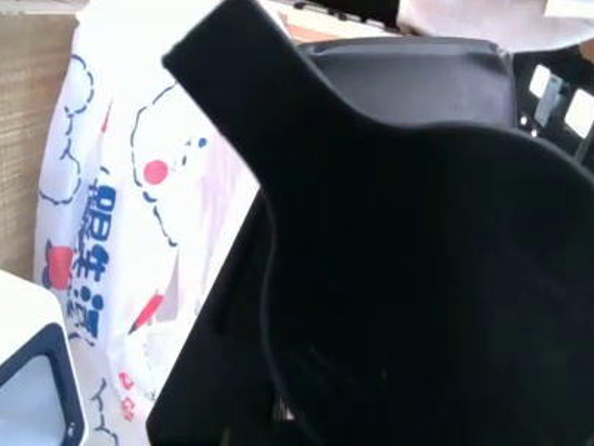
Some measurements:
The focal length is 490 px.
What depth does the camera see the point at (139, 303) at? Reply in plain English.

Close to 28.4 cm.

Where along the depth axis is the bag at (122, 141), counting from the camera? Reply in plain English.

27.1 cm from the camera.

Does the point at (14, 411) or the point at (54, 57) sit farther from the camera? Reply in plain English.

The more distant is the point at (54, 57).

Does the point at (107, 243) fall at a range of less than 60 cm from the camera?

yes

Range to the point at (95, 298)? Reply in plain English.

Looks like 29.4 cm.

Find the depth of the point at (11, 51). Reply in plain English.

Roughly 24.1 cm.

distance camera the point at (211, 184)
Reply in plain English.

Its depth is about 28.1 cm.

